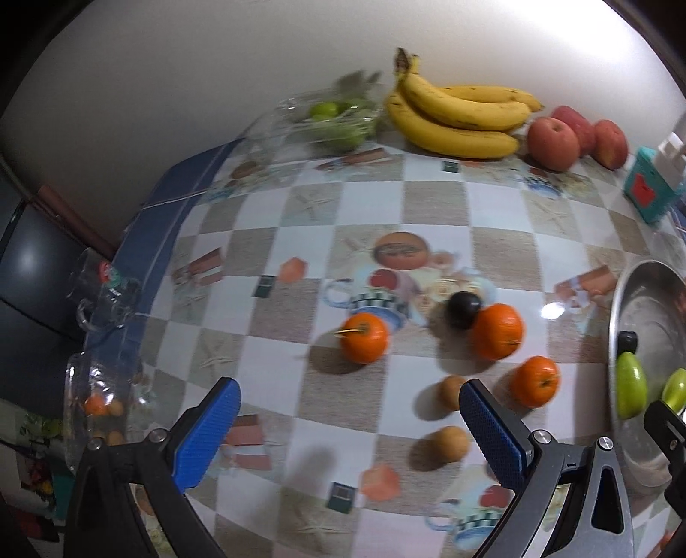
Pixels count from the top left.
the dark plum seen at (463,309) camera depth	0.177 m.
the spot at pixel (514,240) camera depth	0.205 m.
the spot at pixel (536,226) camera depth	0.204 m.
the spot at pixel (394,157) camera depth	0.287 m.
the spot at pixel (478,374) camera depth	0.175 m.
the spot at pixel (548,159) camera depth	0.211 m.
